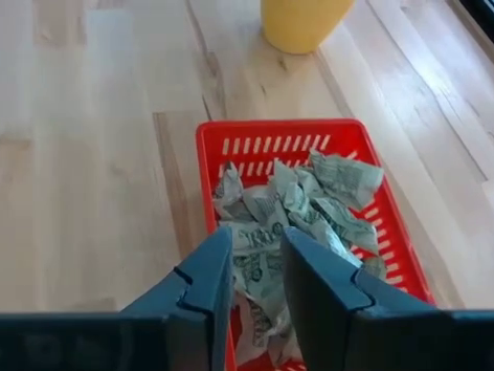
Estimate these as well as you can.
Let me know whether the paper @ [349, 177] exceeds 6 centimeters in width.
no

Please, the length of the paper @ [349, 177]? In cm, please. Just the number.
4.0

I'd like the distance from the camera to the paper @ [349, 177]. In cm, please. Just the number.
21.2

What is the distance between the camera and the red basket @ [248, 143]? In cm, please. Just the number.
22.2

